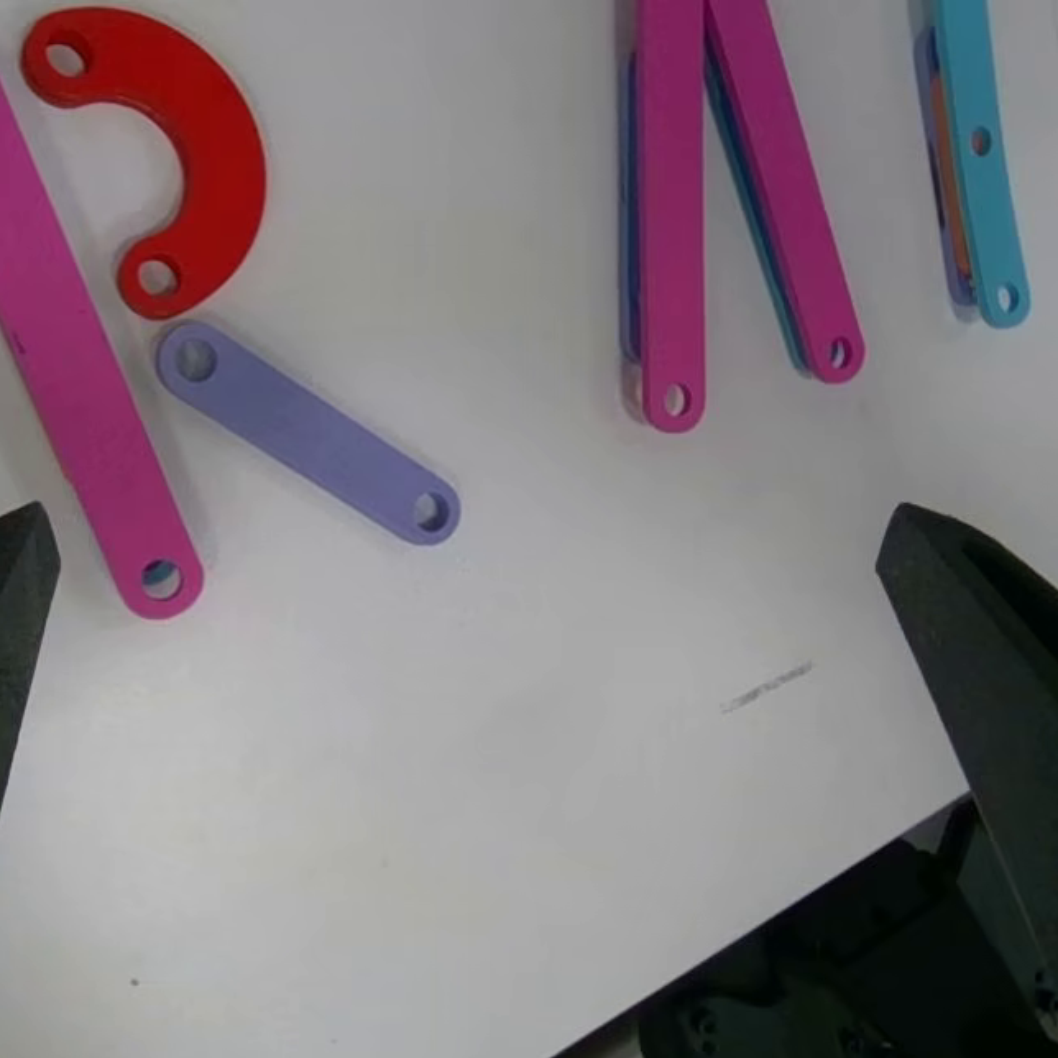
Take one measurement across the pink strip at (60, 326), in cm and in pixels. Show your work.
Real span: about 1.9 cm
Edges: (11, 347), (94, 312)
Span in pixels = sqrt((94 - 11)^2 + (347 - 312)^2) = 90 px
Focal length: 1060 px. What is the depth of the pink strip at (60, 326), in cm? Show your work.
Distance from the camera = focal length * real span / span in pixels = 1060 * 1.9 / 90 = 22.4 cm
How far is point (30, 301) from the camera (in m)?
0.229
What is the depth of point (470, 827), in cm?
29.7
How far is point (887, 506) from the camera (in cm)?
34.8
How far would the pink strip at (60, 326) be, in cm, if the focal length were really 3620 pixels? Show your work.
Distance from the camera = focal length * real span / span in pixels = 3620 * 1.9 / 90 = 76.4 cm
